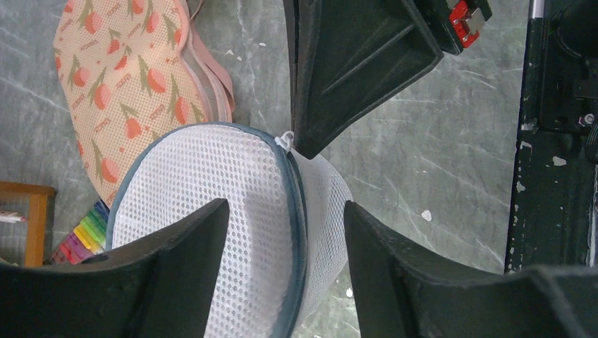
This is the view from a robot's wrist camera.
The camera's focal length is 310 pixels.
Find: distance between gripper tips and the laundry bag at x=146, y=84.
0.273 m
